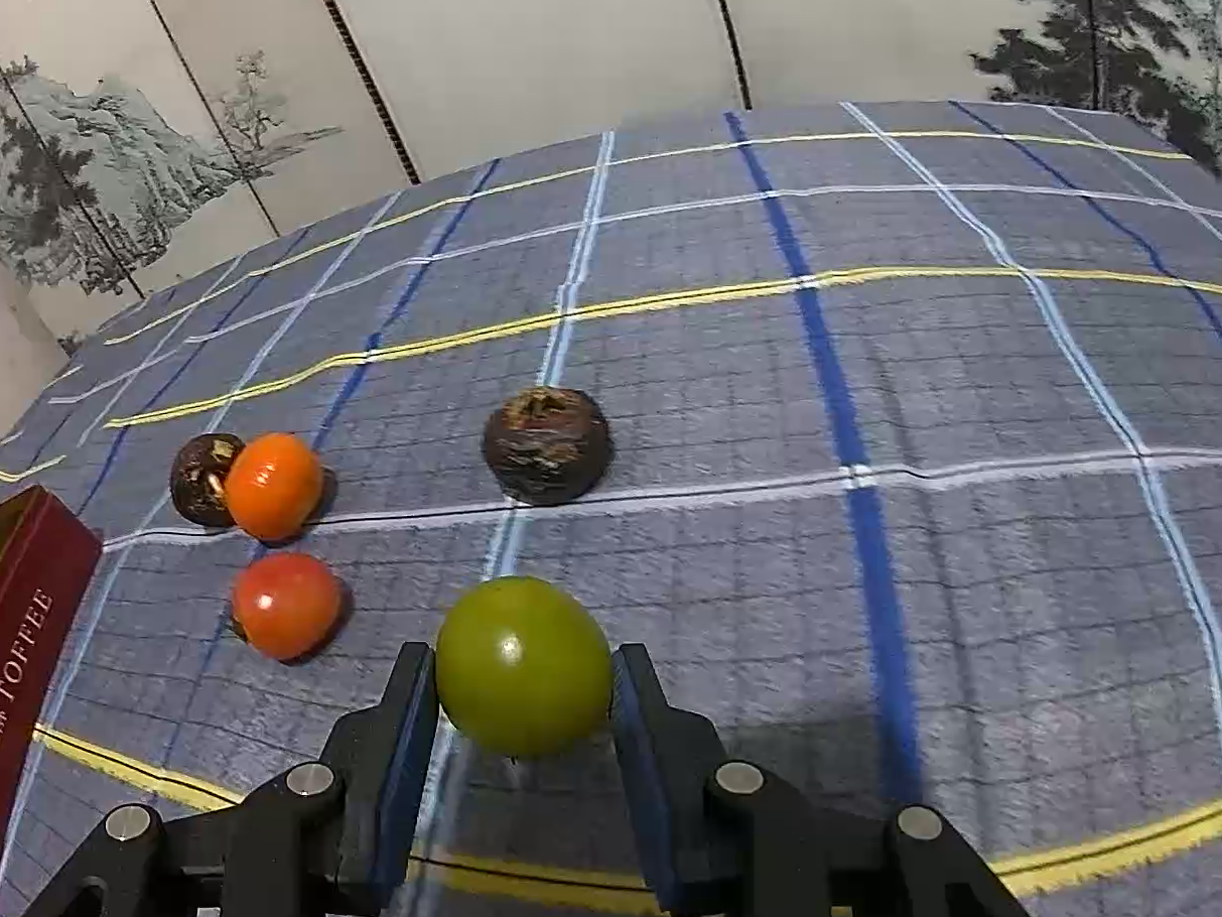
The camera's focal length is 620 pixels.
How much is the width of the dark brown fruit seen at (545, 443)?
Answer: 37 mm
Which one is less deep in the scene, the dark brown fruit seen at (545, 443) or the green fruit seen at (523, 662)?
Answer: the green fruit
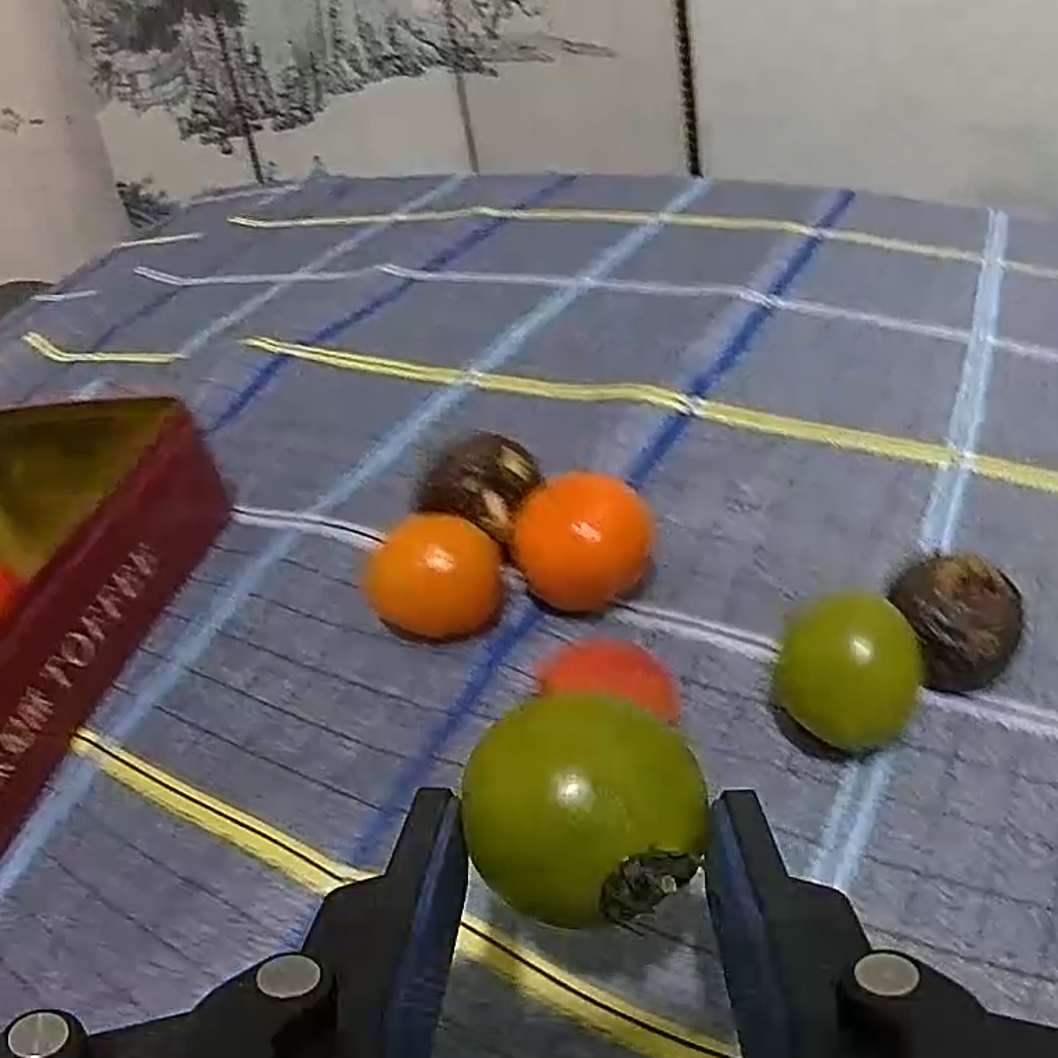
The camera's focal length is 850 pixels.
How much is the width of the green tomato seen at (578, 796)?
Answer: 33 mm
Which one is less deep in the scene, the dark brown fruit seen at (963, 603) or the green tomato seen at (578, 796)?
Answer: the green tomato
